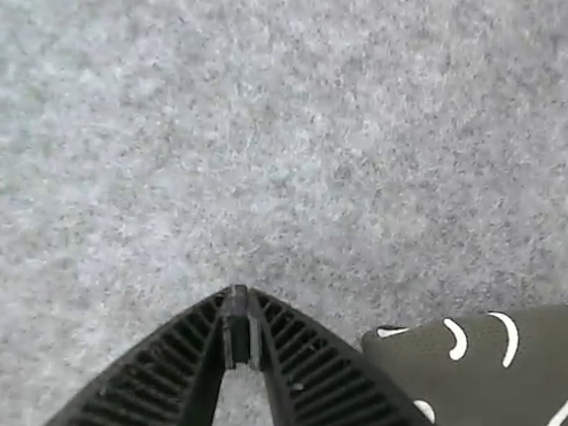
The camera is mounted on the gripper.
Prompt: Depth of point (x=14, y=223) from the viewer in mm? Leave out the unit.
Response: 129

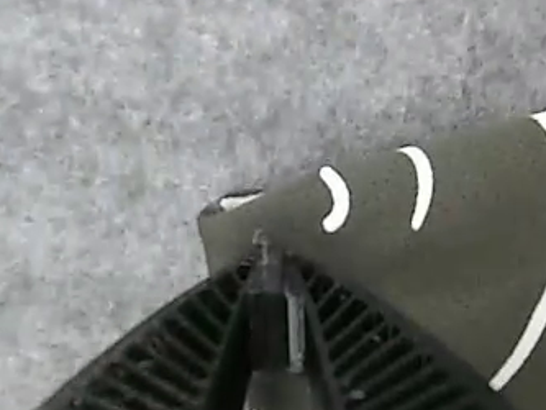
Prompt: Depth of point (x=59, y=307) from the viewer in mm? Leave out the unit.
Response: 134

